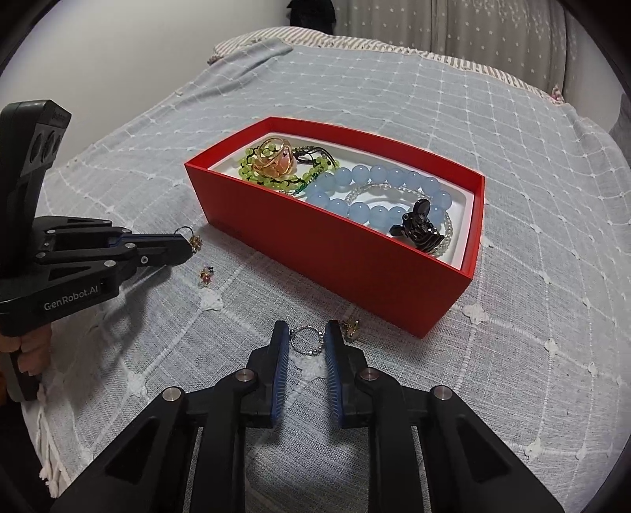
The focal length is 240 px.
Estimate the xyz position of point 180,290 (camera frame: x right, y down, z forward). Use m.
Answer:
(-0.083, 0.015, 0.141)

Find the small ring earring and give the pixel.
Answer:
(305, 342)

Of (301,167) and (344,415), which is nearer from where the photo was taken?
(344,415)

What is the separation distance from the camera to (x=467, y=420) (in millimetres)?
51

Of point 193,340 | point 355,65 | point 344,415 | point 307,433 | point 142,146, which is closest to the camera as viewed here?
point 344,415

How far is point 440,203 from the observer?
0.393 ft

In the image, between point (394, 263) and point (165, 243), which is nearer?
point (394, 263)

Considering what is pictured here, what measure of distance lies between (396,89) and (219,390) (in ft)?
2.24

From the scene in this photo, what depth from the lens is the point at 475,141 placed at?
0.30 m

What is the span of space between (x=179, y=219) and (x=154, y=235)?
55 mm

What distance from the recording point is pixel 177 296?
0.14 m

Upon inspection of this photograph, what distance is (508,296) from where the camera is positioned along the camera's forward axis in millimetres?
125

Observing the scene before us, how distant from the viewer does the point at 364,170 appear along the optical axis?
0.14 m

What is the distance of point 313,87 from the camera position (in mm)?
512

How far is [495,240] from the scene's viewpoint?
0.16 metres

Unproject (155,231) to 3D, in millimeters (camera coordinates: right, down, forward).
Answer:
(-131, -31, 177)

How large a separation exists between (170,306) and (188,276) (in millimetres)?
25

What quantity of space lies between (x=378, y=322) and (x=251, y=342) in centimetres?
6.7
